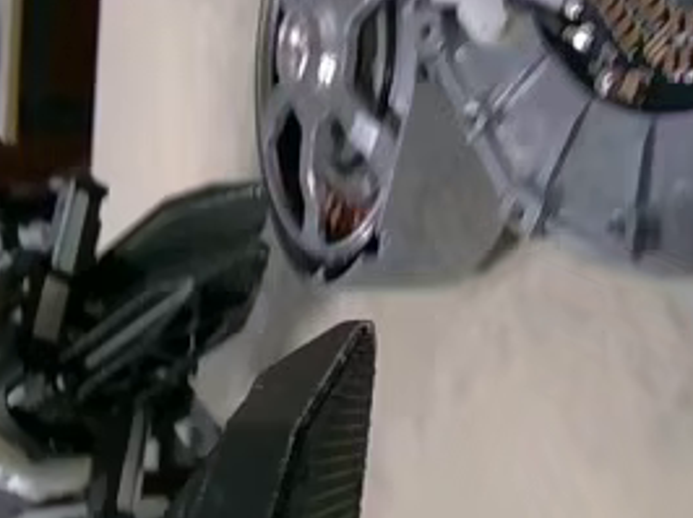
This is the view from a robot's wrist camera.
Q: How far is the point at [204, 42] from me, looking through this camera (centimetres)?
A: 39.2 centimetres
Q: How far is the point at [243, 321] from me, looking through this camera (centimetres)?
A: 28.0 centimetres
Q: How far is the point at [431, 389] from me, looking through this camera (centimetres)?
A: 20.8 centimetres
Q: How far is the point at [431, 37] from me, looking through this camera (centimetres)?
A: 15.3 centimetres
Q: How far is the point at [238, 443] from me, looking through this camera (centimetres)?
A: 8.2 centimetres
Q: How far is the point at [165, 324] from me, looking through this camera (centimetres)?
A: 26.0 centimetres
